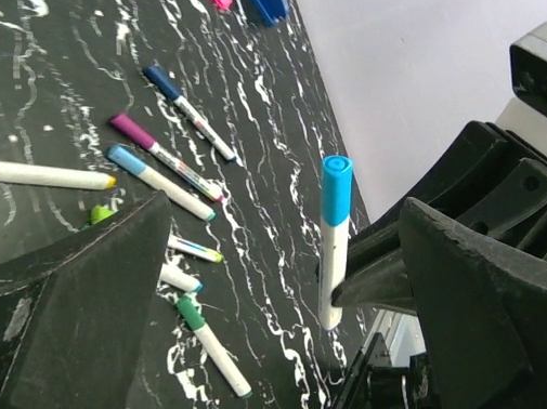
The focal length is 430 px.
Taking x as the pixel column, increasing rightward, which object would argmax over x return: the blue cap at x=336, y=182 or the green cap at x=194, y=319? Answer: The blue cap
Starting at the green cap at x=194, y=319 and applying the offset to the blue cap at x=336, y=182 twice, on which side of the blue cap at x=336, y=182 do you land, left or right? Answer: Right
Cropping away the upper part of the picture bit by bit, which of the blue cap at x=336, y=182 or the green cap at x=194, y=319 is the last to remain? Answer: The green cap
